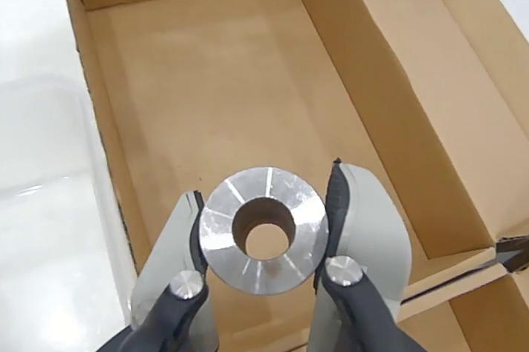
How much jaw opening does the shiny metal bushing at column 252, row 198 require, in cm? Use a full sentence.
For the shiny metal bushing at column 252, row 198, the width is 3.8 centimeters.

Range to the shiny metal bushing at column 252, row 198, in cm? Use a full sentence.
In camera coordinates, the shiny metal bushing at column 252, row 198 has a depth of 10.8 centimeters.

